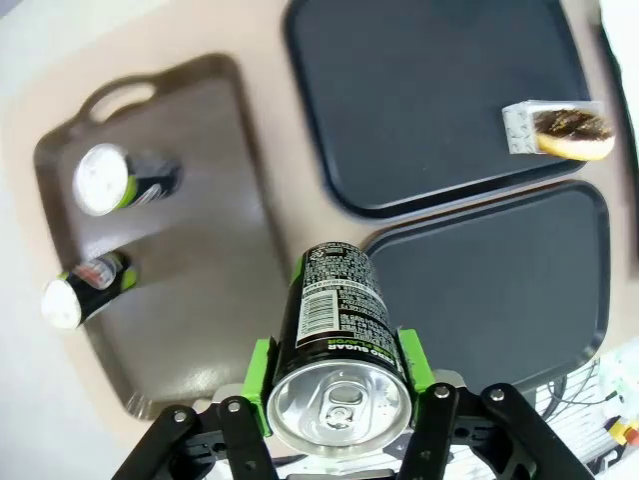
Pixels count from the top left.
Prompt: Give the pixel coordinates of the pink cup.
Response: can't see any pink cup

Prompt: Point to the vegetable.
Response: not in the image

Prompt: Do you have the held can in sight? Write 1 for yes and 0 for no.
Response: 1

